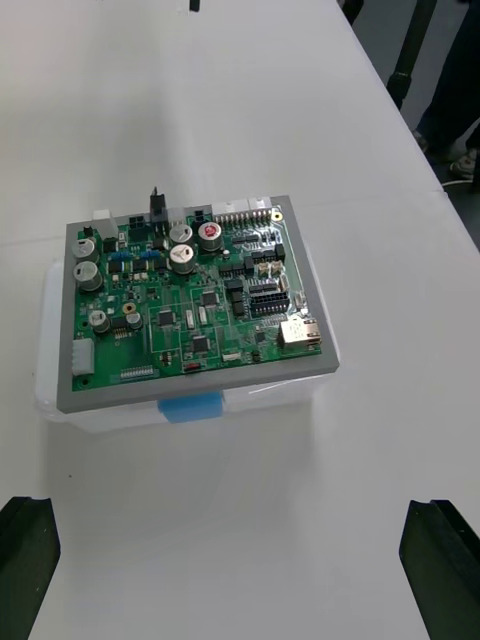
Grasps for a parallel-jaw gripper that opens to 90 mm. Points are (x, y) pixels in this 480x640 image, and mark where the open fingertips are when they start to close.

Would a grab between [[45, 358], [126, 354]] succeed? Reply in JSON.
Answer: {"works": true}

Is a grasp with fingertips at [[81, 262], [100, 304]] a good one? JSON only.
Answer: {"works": false, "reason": "blocked"}

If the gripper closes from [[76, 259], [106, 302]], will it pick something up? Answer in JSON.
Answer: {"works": false, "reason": "blocked"}

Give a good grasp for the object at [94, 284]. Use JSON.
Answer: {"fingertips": [[62, 290], [120, 272]]}

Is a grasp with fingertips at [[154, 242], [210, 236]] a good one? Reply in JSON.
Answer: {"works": false, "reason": "blocked"}

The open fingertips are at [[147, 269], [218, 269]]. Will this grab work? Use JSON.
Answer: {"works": true}

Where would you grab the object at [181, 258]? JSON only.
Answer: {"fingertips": [[161, 234], [208, 271]]}

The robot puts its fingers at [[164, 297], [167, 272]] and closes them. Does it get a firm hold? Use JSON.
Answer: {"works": false, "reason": "misses"}

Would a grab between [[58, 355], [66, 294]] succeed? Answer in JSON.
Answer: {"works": false, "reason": "misses"}

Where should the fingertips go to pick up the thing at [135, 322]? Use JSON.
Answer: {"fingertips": [[71, 313], [165, 337]]}

